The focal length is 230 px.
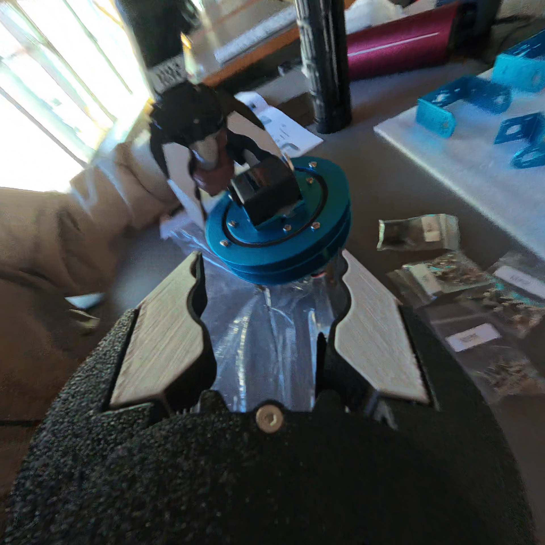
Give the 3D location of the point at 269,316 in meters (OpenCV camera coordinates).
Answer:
(-0.003, 0.041, 0.213)

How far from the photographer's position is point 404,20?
1.076ft

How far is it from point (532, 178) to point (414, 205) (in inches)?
3.44

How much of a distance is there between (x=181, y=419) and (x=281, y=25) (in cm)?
123.8

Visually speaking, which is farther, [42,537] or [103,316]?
[103,316]

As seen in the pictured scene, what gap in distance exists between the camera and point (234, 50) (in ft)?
2.968

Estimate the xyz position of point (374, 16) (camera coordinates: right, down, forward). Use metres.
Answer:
(0.182, -0.455, 0.406)

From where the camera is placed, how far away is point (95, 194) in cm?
33.1

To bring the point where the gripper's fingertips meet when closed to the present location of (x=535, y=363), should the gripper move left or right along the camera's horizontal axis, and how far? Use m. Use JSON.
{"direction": "right", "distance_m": 0.157}

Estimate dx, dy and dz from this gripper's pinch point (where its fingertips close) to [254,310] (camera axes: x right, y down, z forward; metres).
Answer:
(-0.017, 0.052, 0.071)

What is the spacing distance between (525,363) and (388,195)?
0.573ft

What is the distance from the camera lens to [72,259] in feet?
1.067

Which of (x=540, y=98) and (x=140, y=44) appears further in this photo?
(x=540, y=98)

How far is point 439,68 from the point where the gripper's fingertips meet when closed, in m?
0.421

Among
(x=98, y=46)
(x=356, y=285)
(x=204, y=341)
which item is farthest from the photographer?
(x=98, y=46)

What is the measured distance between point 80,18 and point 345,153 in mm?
5043

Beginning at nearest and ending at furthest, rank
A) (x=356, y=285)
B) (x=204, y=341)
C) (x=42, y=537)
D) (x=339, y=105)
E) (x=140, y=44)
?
(x=42, y=537) → (x=204, y=341) → (x=356, y=285) → (x=140, y=44) → (x=339, y=105)

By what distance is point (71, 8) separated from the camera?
9.748 feet

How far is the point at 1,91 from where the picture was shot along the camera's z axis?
6.425 ft

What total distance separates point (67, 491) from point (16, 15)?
4.203 m

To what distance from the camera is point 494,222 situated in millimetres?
189

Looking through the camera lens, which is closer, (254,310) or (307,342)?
(307,342)

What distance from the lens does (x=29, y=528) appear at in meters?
0.040

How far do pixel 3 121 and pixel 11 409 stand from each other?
3030mm

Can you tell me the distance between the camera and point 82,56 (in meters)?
2.953

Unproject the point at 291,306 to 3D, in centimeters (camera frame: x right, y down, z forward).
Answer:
(1.8, 3.1, 21.1)

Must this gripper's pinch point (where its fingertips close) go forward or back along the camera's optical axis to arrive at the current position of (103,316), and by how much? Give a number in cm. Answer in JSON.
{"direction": "forward", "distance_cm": 15.0}
